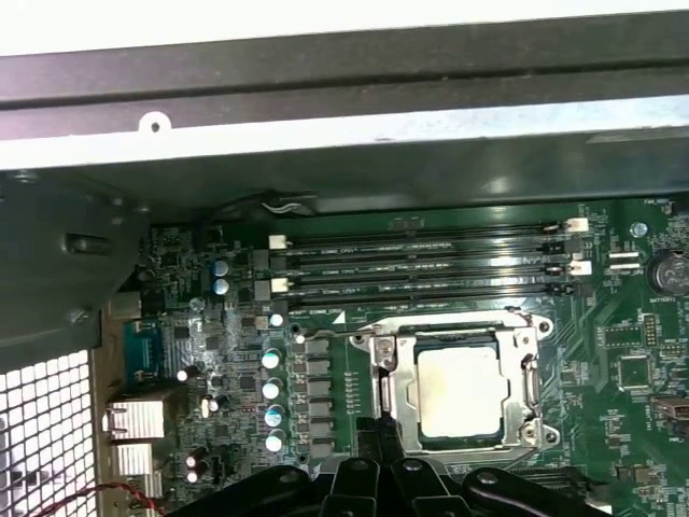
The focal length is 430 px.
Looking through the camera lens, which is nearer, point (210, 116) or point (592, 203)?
point (210, 116)

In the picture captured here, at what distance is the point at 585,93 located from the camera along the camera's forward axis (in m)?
0.069

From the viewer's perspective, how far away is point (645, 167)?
0.523ft

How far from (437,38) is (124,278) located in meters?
0.148

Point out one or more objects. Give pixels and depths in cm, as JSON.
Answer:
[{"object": "cpu cover", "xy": [406, 377], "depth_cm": 20.9}, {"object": "case wall", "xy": [324, 87], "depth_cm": 7.0}]

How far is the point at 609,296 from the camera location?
0.216 meters

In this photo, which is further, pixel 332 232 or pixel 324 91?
pixel 332 232

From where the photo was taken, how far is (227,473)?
21.4cm

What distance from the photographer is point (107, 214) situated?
0.491 feet

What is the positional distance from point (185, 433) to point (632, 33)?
23.2cm

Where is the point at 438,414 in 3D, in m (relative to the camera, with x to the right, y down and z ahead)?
(0.047, 0.073, 0.208)

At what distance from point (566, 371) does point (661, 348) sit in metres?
0.050

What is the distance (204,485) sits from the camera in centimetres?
21.2

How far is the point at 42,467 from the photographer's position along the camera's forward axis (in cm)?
15.1

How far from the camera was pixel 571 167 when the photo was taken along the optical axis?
154 mm

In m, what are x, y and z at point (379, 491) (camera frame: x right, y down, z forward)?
(0.009, 0.059, 0.111)

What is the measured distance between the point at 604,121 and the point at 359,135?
0.040 metres

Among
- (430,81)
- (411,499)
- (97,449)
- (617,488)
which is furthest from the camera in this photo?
(617,488)
